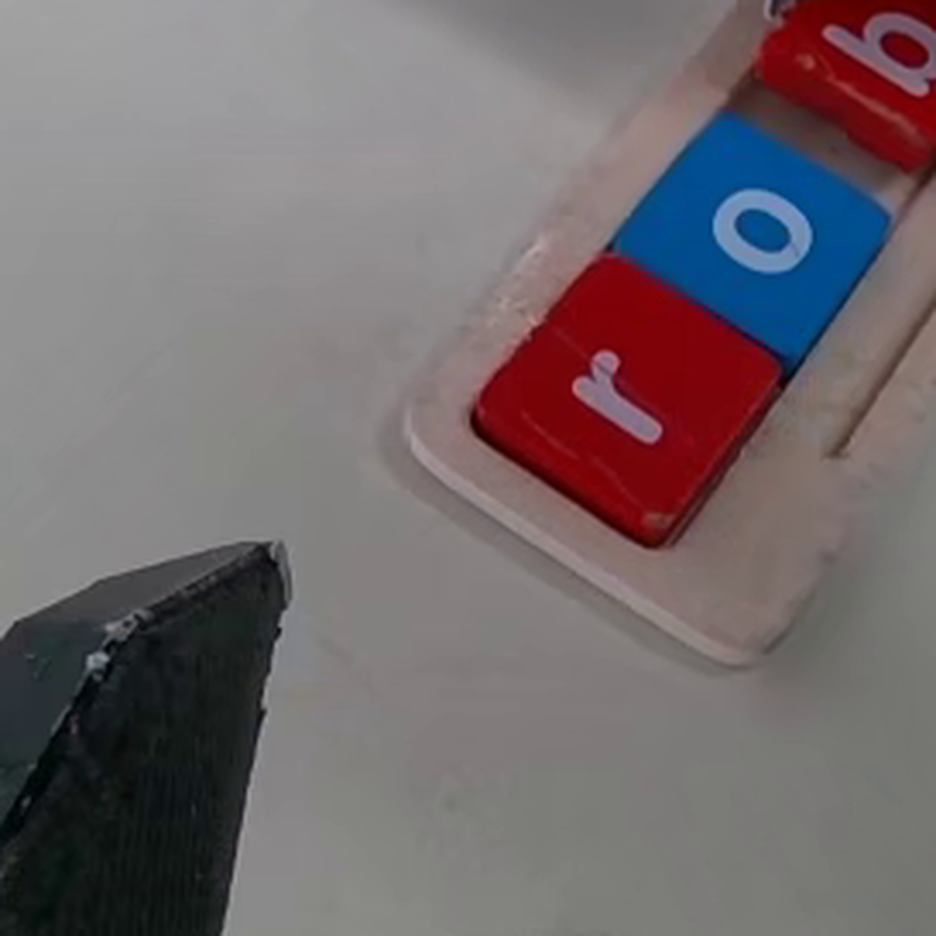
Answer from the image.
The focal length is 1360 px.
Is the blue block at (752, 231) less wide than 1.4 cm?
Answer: no
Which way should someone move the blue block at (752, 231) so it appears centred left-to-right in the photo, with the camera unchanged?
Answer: left
